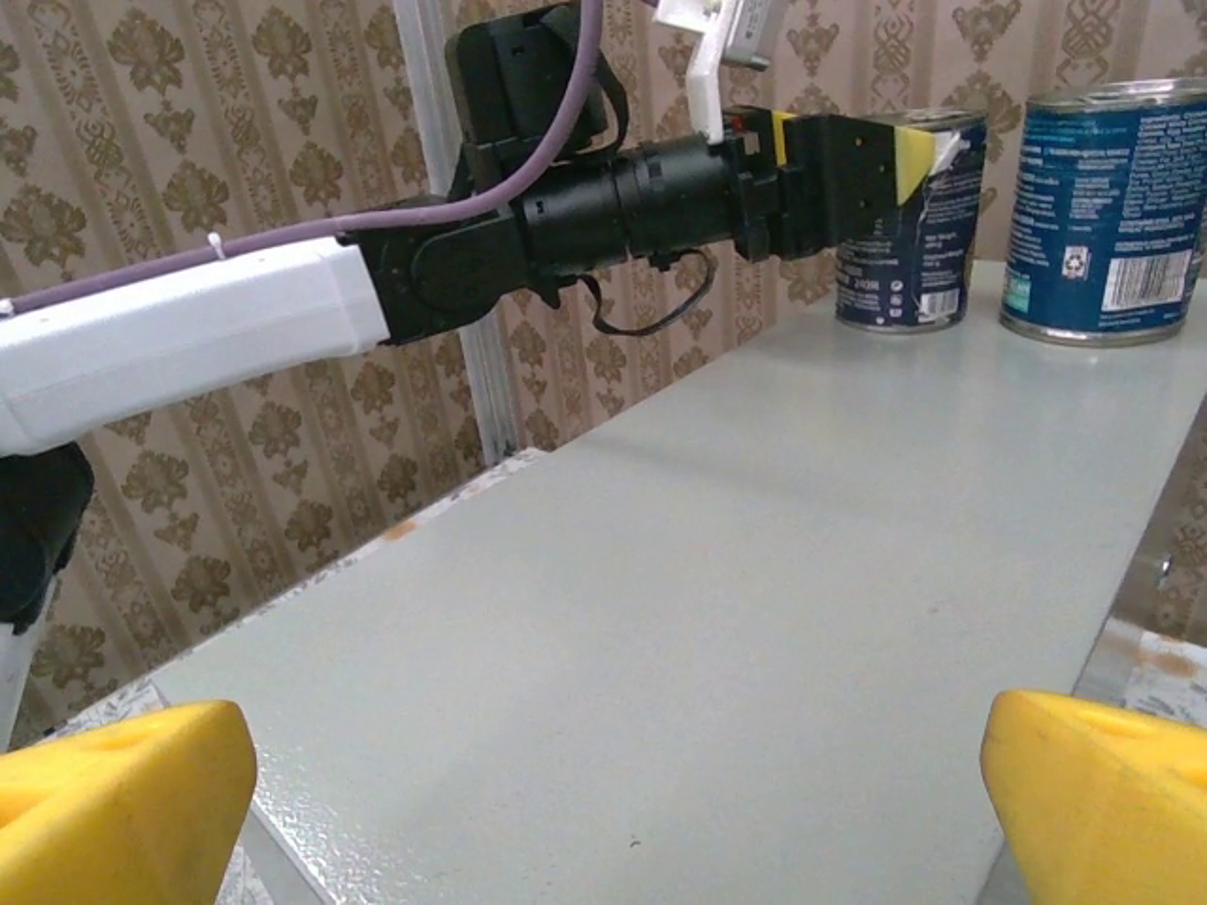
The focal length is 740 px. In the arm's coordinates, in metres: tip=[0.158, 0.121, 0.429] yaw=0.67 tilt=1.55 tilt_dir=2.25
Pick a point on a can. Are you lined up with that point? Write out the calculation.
Can: at (1104, 259)
Going straight down, the gripper lands: below the picture
Gap right in the picture ≈ 0.231 m
Gap up in the picture ≈ 0.277 m
Picture right, in the arm's axes = (cos(yaw), sin(yaw)) = (cos(0.67), sin(0.67)) = (0.784, 0.621)
Picture up, in the arm's axes = (-sin(yaw), cos(yaw)) = (-0.621, 0.784)
Move = gap right × picture right + gap up × picture up = 0.231 × (0.784, 0.621) + 0.277 × (-0.621, 0.784) = (0.009, 0.361) m
Target = tip + move = (0.158, 0.121) + (0.009, 0.361) = (0.167, 0.482) m
Length of the move = √(0.009² + 0.361²) = 0.361 m
Lined up (within 0.02 m)? 0.361 ≥ 0.02, so no
